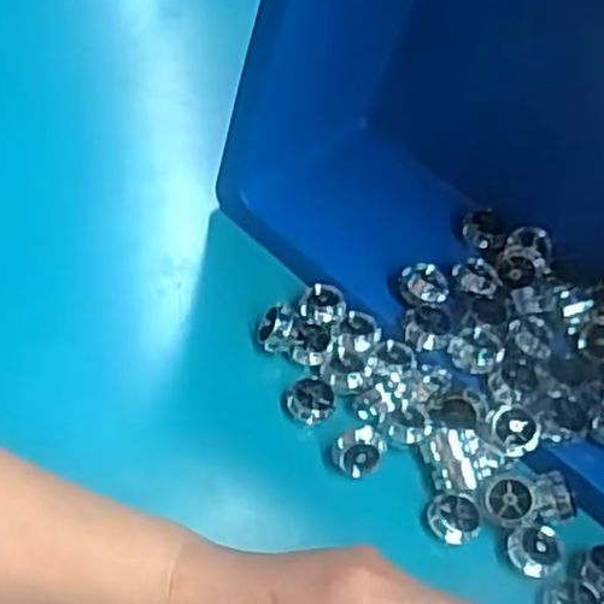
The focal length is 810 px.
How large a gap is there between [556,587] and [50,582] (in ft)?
0.792

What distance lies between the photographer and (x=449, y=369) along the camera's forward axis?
17.20 inches

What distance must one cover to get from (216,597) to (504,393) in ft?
0.665

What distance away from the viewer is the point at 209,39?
161.3cm

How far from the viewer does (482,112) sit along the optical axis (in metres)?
0.557

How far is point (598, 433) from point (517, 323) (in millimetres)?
69

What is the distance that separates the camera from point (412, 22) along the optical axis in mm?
540

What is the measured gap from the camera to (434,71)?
0.555 meters

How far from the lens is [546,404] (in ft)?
1.414

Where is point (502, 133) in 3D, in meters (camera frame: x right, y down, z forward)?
(0.118, -0.097, 0.556)

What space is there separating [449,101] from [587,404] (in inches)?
8.64

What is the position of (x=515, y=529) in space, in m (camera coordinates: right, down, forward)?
(0.100, 0.111, 0.396)

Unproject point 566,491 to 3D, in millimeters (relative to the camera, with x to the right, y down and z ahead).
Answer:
(126, 95, 411)

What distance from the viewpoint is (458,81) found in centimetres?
55.5

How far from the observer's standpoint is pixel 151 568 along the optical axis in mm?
297

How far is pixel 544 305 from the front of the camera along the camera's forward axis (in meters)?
0.462
